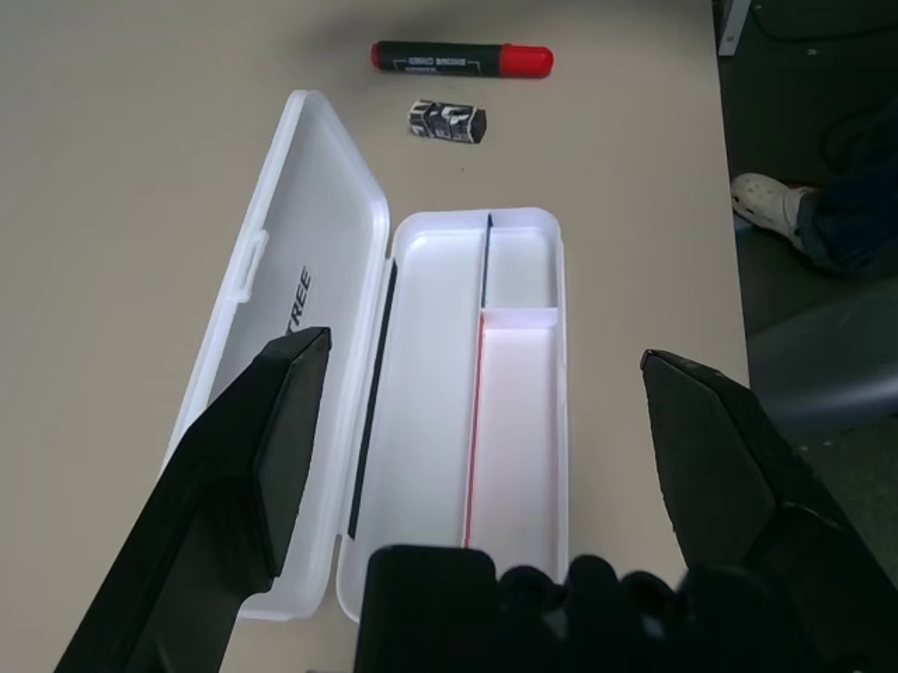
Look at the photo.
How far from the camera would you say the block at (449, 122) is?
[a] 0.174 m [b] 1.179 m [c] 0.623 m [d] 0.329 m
d
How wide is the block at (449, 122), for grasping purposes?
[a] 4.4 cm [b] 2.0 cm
b
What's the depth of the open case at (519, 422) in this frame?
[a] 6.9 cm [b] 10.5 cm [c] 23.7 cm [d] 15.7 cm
c
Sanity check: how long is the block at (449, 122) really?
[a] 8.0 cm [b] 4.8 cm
b
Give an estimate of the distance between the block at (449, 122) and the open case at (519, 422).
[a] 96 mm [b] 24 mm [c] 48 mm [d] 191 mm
d
